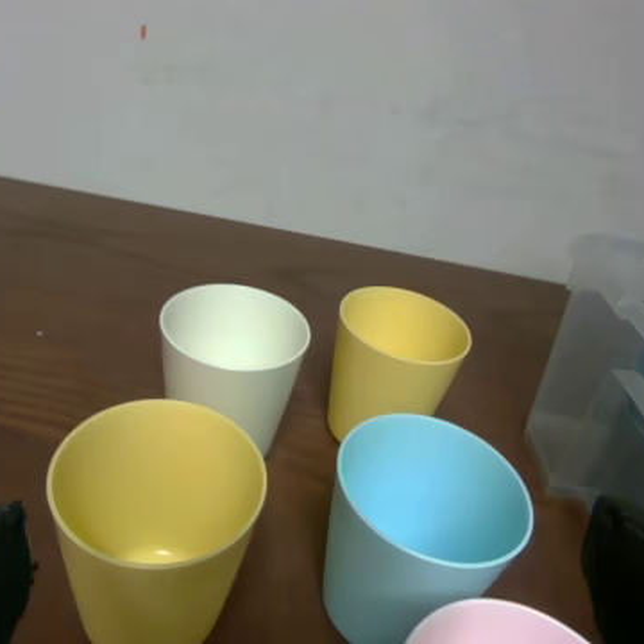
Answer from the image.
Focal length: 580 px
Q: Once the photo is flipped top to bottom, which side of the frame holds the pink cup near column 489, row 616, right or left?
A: right
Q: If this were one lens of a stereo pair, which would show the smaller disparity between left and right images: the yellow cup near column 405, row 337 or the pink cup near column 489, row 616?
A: the yellow cup
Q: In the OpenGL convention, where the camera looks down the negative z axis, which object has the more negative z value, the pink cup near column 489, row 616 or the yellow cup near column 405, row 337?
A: the yellow cup
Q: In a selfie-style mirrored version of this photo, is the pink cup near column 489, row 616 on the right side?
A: no
